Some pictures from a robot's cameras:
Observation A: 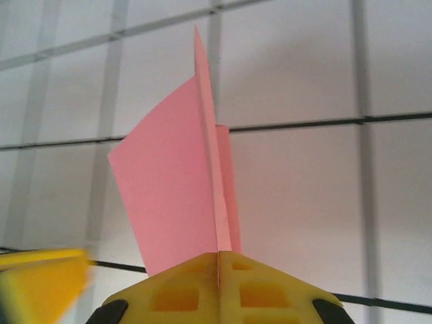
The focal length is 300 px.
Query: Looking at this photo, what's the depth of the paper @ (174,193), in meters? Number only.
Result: 0.222
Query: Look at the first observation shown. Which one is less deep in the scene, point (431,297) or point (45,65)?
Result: point (431,297)
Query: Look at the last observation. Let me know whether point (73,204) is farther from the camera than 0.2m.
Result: yes
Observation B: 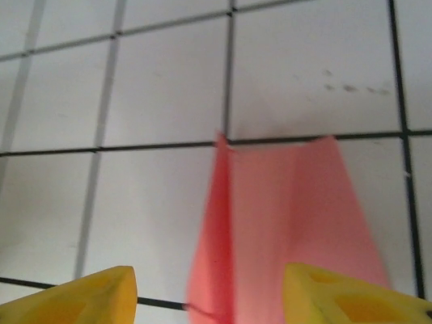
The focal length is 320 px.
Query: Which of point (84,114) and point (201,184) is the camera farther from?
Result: point (84,114)
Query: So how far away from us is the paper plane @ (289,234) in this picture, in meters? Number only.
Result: 0.178
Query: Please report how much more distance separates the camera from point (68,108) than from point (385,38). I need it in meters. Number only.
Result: 0.065
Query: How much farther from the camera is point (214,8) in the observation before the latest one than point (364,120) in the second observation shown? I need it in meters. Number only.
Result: 0.050
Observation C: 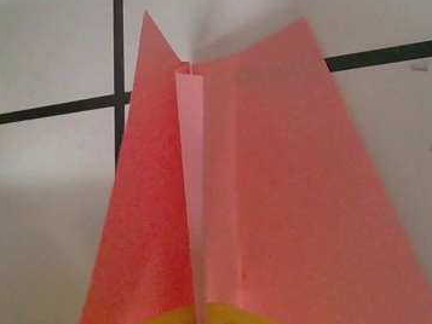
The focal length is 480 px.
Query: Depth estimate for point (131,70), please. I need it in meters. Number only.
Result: 0.149
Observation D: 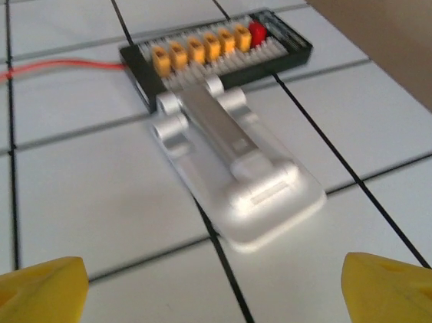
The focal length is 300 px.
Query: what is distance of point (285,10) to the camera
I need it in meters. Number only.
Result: 0.317
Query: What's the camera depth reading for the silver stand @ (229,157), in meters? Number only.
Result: 0.172
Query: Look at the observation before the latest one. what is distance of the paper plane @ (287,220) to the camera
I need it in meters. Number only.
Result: 0.125
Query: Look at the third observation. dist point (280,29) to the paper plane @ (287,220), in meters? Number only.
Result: 0.051
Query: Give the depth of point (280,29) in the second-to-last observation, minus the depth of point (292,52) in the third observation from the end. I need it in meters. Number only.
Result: -0.078
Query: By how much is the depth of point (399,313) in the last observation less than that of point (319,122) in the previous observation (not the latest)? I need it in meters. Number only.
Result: 0.056
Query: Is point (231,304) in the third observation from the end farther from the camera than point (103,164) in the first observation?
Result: no
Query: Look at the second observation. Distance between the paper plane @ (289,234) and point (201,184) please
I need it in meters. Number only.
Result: 0.061
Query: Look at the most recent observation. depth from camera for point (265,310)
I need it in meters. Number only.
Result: 0.147
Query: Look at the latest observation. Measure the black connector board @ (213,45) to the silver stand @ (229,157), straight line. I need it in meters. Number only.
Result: 0.104
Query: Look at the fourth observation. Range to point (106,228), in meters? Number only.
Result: 0.166
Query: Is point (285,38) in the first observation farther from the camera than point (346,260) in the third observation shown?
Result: yes
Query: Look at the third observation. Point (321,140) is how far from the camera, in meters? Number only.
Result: 0.123
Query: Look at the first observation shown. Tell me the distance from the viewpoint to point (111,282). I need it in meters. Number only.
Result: 0.225
